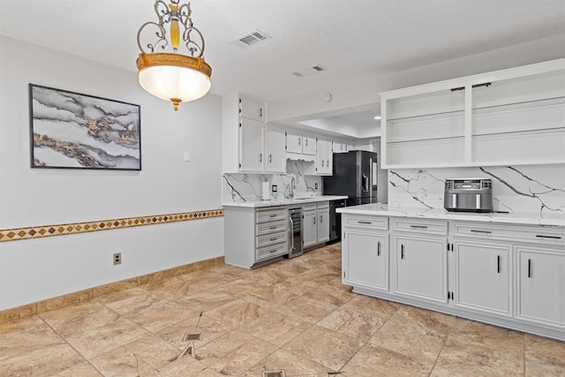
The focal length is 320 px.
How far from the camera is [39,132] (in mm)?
2838

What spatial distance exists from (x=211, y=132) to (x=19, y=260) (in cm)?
254

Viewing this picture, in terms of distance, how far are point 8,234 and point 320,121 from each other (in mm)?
4662

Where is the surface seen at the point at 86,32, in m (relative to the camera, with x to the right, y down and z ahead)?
(-1.61, -1.28, 2.60)

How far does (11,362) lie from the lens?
2088 millimetres

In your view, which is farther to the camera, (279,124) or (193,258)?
(279,124)

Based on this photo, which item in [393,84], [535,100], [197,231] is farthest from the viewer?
[197,231]

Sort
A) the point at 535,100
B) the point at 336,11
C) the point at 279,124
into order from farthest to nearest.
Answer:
the point at 279,124
the point at 535,100
the point at 336,11

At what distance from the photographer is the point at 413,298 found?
2.95 metres

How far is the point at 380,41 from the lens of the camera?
277 centimetres

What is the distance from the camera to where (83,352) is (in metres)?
2.20

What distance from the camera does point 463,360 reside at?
209 centimetres

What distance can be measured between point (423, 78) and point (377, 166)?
149 inches

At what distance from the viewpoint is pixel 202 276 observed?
3.96 meters

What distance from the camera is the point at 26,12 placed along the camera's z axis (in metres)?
2.30

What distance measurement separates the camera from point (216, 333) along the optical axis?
8.16 feet

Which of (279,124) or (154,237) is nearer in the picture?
(154,237)

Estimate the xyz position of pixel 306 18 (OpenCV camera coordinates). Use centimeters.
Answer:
(18, -129, 240)

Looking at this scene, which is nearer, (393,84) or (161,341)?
(161,341)

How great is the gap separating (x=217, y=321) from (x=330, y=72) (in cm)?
279

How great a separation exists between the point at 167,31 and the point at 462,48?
8.58 feet

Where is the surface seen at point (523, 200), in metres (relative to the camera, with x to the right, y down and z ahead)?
(2.21, 0.11, 2.91)

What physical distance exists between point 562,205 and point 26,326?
4.64 meters
